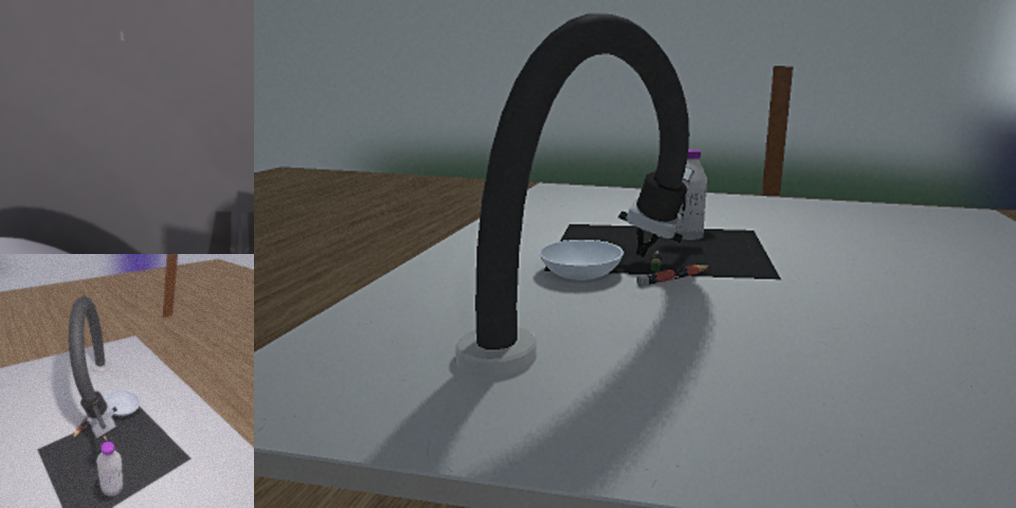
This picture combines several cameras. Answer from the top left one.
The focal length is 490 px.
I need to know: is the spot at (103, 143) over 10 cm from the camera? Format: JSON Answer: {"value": true}
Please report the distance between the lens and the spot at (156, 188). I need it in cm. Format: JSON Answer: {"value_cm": 17.7}
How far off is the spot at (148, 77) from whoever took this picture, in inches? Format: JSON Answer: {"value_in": 6.2}
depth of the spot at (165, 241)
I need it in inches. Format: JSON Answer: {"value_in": 7.3}
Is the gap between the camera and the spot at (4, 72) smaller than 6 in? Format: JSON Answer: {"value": false}
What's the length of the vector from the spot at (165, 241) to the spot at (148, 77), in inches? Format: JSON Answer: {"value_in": 2.6}
